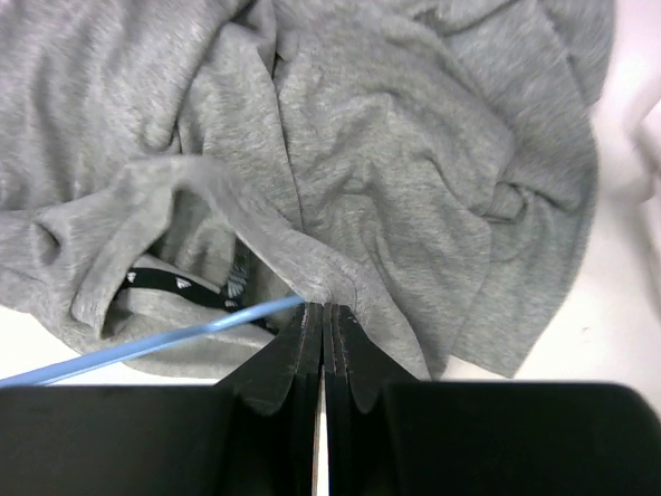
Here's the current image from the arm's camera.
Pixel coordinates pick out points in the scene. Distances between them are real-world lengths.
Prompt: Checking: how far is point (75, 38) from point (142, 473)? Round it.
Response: 0.29 m.

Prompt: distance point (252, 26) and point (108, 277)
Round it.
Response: 0.16 m.

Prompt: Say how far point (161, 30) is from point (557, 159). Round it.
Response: 0.24 m.

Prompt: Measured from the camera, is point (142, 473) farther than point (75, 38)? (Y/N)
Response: N.

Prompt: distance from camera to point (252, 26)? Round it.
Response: 0.24 m.

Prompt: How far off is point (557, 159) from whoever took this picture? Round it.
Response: 0.26 m.

